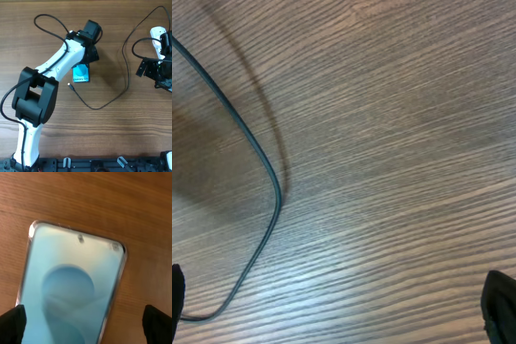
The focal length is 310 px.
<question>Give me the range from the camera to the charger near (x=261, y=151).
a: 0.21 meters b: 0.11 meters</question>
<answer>a</answer>
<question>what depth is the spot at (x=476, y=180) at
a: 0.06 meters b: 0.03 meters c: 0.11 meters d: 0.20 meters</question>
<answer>d</answer>
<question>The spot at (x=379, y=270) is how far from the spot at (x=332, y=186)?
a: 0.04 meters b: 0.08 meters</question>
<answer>b</answer>
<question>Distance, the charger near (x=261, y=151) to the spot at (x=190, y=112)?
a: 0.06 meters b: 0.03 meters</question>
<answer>a</answer>
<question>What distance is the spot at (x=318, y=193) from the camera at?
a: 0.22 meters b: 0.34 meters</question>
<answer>a</answer>
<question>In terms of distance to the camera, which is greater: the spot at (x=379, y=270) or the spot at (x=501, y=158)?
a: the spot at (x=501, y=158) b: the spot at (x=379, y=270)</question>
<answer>b</answer>
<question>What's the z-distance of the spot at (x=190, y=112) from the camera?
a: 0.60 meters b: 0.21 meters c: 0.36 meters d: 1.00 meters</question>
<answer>b</answer>
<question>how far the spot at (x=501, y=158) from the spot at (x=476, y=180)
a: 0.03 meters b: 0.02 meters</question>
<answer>b</answer>
